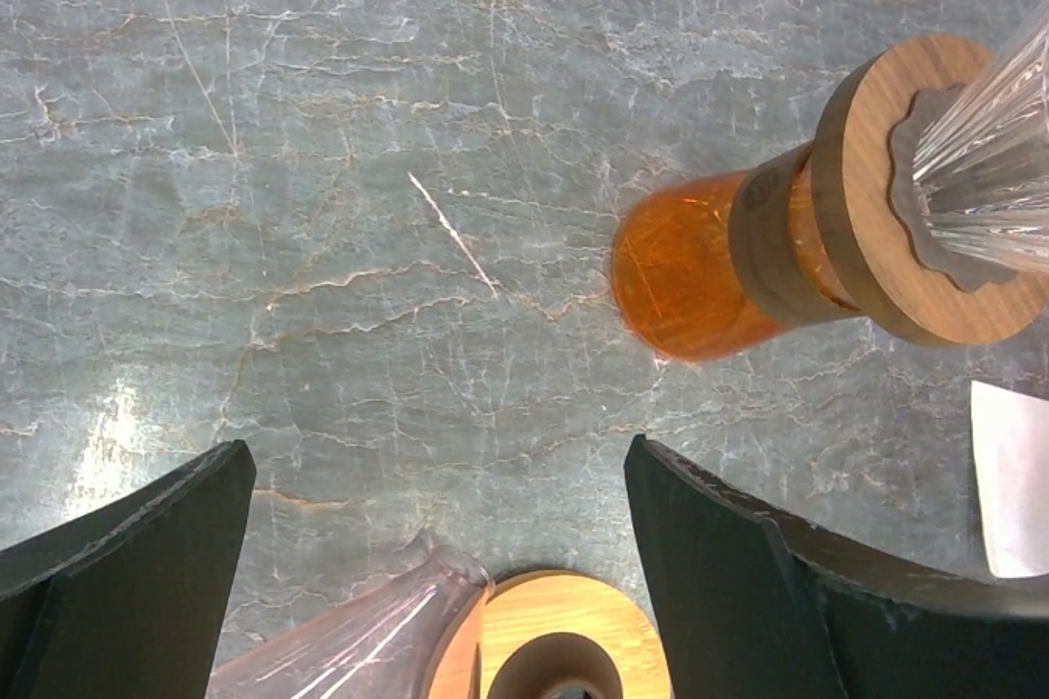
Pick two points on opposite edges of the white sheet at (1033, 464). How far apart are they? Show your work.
Real size: about 11.0 cm
Opposite edges: (1033, 398), (1033, 577)
Apparent size = 577 - 398 = 179 px
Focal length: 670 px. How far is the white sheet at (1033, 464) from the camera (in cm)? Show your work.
Distance from the camera = focal length * real size / apparent size = 670 * 11.0 / 179 = 41.2 cm
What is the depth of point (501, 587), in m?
0.301
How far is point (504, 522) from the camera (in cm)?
30.9
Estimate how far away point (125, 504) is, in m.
0.104
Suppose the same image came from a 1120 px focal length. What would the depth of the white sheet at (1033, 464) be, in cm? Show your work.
Distance from the camera = focal length * real size / apparent size = 1120 * 11.0 / 179 = 68.8 cm
